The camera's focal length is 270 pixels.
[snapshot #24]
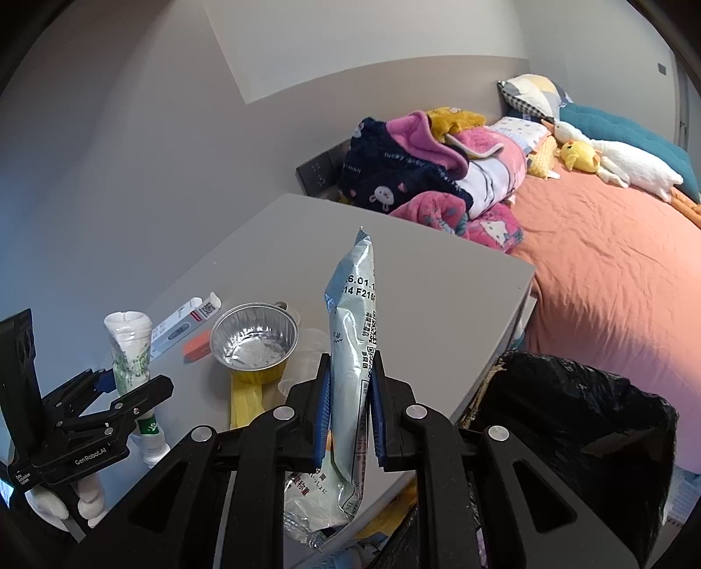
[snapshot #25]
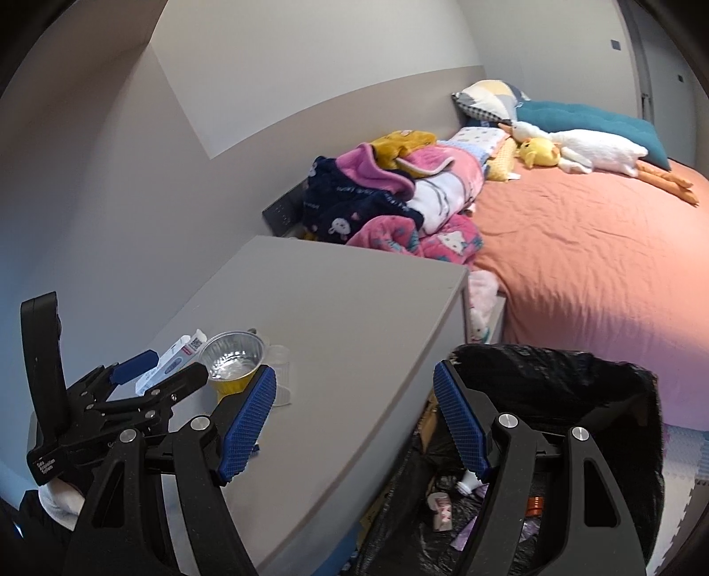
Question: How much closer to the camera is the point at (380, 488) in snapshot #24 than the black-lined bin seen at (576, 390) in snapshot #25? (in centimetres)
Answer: 10.2 cm

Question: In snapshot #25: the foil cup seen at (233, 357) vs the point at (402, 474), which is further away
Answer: the foil cup seen at (233, 357)

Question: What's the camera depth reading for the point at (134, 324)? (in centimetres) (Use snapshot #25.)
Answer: 42.9 cm

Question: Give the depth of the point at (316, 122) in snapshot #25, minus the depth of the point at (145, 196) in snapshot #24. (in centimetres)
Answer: 30.1 cm

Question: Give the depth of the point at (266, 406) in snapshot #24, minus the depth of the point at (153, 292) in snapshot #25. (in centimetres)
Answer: -22.6 cm

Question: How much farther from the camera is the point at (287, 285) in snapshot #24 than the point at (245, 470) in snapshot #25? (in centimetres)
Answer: 11.6 cm

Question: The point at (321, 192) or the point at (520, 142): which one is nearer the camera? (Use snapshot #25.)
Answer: the point at (321, 192)

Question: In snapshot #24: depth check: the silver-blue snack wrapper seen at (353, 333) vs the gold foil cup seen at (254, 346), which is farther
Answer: the gold foil cup

